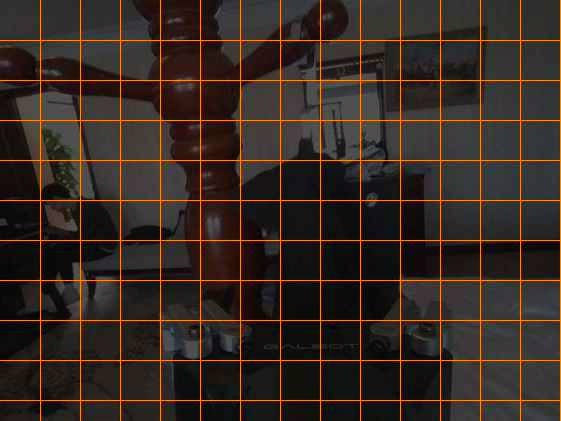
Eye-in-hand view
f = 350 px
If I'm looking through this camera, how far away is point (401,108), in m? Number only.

3.13

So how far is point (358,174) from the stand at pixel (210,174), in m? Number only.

2.63

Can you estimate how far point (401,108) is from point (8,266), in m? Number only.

3.45

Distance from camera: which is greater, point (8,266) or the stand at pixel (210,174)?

point (8,266)

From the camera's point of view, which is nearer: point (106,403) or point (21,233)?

point (106,403)

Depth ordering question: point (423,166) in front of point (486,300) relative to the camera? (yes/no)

no

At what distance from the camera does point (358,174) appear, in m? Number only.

2.85

